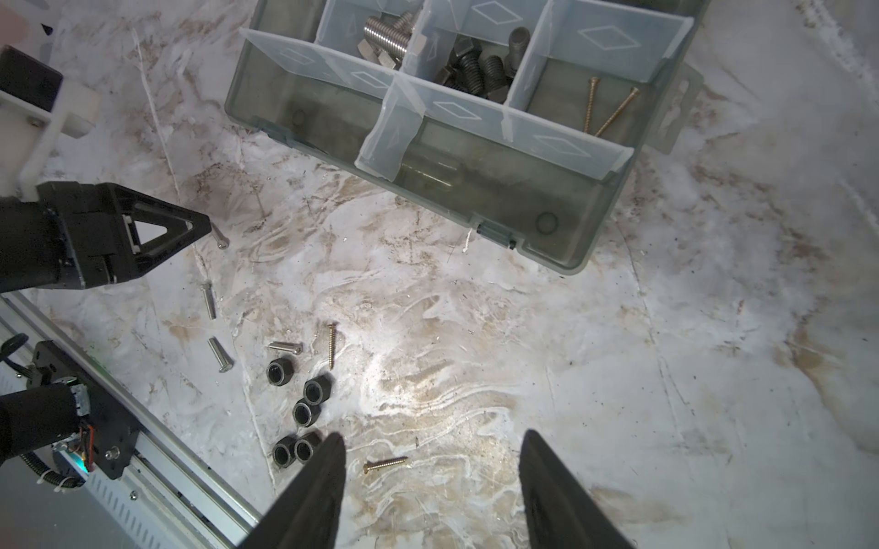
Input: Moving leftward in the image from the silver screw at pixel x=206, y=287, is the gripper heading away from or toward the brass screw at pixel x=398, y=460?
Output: Away from
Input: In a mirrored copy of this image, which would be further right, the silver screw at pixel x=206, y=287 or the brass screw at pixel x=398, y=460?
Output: The silver screw
